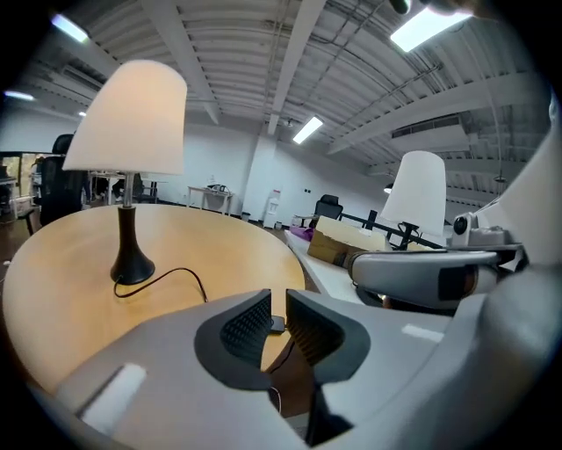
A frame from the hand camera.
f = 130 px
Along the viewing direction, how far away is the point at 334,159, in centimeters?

I'd say 398.3 cm.

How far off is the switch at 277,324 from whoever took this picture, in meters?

About 0.181 m.

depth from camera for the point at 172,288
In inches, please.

7.5 in or so.

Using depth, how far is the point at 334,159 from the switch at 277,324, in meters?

roughly 4.790 m

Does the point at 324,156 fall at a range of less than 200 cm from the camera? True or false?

False.

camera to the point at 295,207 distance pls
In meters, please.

It's 4.253 m away.

